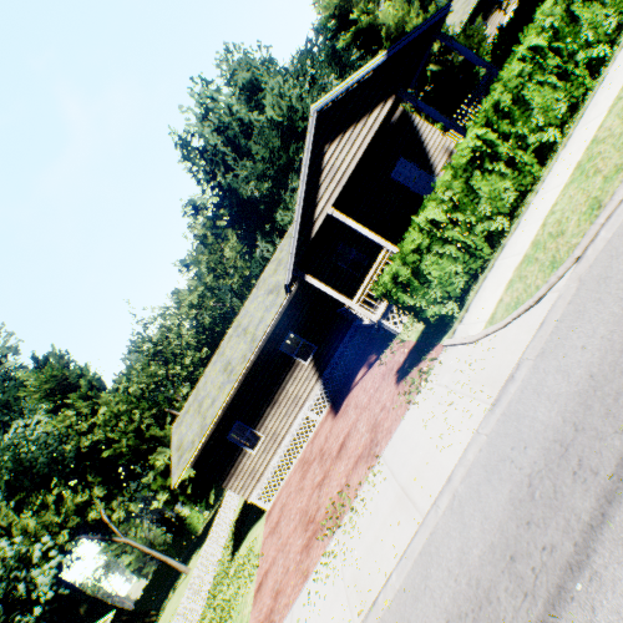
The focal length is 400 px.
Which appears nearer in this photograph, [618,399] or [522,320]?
[618,399]

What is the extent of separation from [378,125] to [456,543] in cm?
1373

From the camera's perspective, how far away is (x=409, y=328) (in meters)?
13.7

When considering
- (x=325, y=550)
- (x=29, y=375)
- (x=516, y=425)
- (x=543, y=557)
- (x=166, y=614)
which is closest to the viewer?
(x=543, y=557)

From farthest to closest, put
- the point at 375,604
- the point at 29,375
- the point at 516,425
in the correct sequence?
1. the point at 29,375
2. the point at 375,604
3. the point at 516,425

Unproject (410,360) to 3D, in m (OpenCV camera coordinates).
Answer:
(2.89, 1.46, 11.54)

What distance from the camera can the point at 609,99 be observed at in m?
8.76

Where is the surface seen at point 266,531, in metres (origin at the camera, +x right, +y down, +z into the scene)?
(-1.96, 9.54, 16.65)

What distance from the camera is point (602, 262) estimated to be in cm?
583

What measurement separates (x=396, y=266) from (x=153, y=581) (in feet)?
249

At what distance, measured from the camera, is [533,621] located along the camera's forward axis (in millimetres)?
3574

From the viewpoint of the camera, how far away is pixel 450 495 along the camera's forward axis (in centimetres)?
591

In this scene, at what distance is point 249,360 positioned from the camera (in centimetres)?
1792

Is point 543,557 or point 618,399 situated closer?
point 543,557

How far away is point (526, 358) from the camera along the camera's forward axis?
20.2ft

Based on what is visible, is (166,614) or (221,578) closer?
(221,578)

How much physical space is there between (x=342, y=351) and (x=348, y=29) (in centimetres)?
1755

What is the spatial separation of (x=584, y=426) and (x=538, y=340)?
79.3 inches

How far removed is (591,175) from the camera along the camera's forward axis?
7532 millimetres

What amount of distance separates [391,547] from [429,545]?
43.3 inches

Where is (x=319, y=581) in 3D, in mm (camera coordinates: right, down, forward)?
(184, 6029, 8515)

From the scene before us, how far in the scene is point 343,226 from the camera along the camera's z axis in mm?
19636

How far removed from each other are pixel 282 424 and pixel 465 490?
46.6ft
